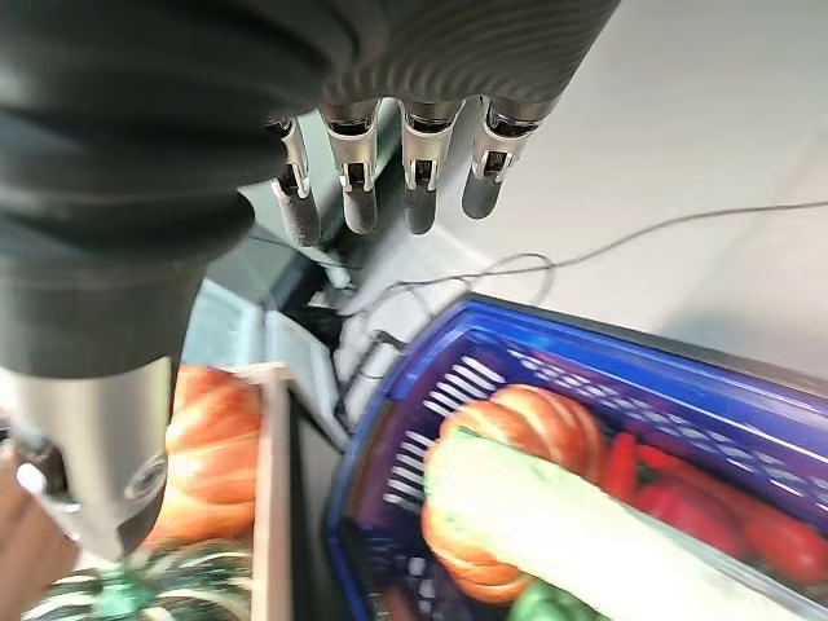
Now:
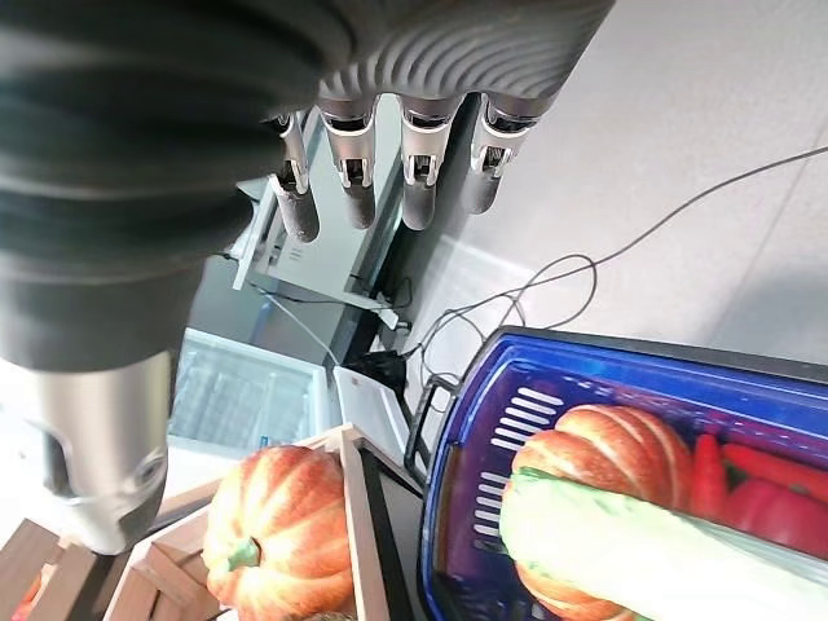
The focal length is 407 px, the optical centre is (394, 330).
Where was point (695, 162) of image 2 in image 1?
[667, 192]
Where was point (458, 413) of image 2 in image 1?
[404, 369]
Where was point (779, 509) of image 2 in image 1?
[684, 510]
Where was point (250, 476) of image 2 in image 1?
hidden
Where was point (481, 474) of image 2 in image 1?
[407, 432]
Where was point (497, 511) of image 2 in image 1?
[414, 470]
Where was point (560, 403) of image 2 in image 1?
[499, 379]
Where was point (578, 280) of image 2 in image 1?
[535, 277]
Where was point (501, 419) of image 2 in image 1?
[438, 384]
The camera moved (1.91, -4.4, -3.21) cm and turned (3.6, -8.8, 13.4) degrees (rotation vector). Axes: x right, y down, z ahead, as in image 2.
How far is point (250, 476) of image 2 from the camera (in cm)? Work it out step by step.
Same point in image 1: hidden, so can't triangulate
Depth ≈ 58.5 cm
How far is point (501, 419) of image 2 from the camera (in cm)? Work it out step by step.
Same point in image 1: (438, 384)
Lens distortion: small
Corrected for the turn = (438, 384) rotated by (-3.6, 8.8, -13.4) degrees = (518, 393)
Shift in y = 393 - 419 = -26 px
Pixels from centre = 393 - 330 = 63 px
Depth = (focal length * move down - pixels from centre * move ahead) / shift = (407 * (-4.4) - 63 * (-3.21)) / (-26) = (-1790.8 - (-202.23)) / (-26) = -1588.57 / (-26) = 61.1 cm
